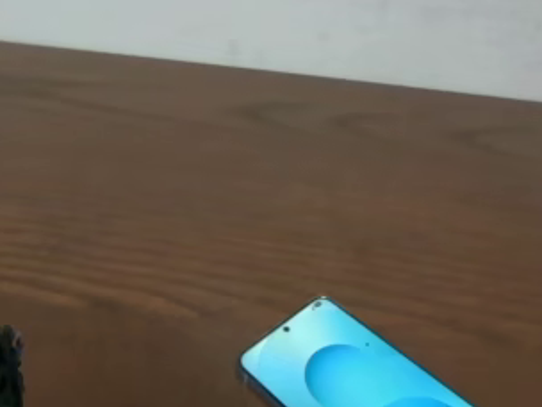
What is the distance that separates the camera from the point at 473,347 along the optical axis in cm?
32.4

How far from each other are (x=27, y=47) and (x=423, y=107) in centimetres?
41.2

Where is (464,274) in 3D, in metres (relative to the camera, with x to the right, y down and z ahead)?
(0.125, 0.045, 0.372)

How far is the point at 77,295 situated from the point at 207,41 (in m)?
0.345

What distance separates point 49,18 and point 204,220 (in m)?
0.332

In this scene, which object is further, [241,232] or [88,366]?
[241,232]

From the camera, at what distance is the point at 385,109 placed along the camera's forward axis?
1.843 ft

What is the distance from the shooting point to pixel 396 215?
0.419 metres

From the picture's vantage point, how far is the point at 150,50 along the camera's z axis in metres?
0.601

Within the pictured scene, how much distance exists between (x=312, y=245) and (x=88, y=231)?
0.472ft

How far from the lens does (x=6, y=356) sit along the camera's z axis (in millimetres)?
89

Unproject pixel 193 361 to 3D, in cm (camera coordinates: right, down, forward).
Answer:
(-3.9, 7.9, 30.0)

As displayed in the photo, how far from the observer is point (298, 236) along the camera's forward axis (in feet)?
1.271

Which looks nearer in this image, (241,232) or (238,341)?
(238,341)

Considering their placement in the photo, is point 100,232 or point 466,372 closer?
point 466,372

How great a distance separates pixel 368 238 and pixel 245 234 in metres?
0.083

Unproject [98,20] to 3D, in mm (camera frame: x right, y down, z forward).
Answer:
(-175, -187, 585)

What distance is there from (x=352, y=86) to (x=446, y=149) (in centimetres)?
13.7

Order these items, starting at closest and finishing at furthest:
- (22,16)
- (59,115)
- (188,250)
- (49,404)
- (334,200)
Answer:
(49,404) < (188,250) < (334,200) < (59,115) < (22,16)

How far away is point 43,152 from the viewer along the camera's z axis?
442 millimetres

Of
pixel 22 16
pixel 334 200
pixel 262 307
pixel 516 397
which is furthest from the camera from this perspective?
pixel 22 16

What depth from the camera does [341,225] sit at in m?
0.403

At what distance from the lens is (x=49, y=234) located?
367 millimetres
